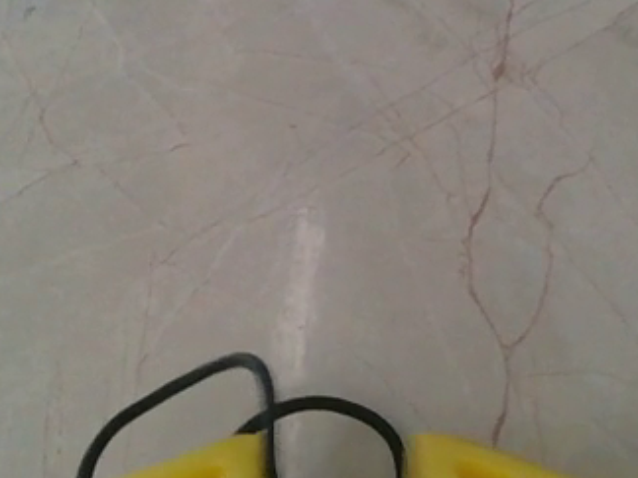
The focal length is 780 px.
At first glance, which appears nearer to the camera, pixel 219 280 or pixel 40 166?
pixel 219 280

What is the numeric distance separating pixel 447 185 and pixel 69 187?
0.067 meters

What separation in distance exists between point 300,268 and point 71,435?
0.144 feet

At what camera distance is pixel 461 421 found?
0.326 ft

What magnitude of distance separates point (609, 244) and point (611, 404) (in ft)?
0.065

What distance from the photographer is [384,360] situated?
105 mm

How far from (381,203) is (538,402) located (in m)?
0.035

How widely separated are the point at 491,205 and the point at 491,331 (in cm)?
1.7

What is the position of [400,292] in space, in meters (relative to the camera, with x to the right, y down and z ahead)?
(0.011, 0.007, 0.107)

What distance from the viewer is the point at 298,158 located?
0.393ft

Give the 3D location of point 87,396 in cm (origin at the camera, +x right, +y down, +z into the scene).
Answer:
(-3.6, 2.4, 12.2)

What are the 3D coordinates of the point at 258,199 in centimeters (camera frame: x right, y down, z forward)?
(-0.9, -0.6, 12.0)

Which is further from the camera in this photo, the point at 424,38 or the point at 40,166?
the point at 40,166

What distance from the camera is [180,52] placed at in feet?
0.444

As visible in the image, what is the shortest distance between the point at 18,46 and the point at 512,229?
105 millimetres

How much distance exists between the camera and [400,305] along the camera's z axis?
0.350 feet

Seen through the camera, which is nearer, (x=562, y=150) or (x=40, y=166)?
(x=562, y=150)

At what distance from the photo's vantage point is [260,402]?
0.362 feet

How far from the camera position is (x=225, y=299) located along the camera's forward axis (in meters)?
0.117

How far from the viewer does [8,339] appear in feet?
0.429

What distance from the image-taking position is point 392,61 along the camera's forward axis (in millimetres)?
118
